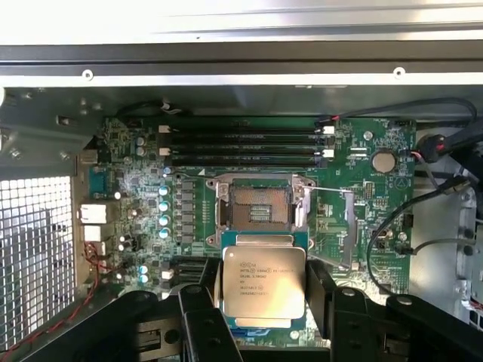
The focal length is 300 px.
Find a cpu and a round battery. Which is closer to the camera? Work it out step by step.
Cpu: pixel (263, 283), depth: about 14.0 cm
Round battery: pixel (384, 161), depth: about 27.5 cm
Depths: 14.0 < 27.5
Closer to the camera: cpu
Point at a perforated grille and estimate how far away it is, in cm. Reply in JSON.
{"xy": [37, 242], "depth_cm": 21.6}
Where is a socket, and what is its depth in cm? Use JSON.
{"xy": [262, 204], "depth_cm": 28.3}
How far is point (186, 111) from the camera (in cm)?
28.0
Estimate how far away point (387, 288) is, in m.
0.287
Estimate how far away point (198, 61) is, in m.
0.132
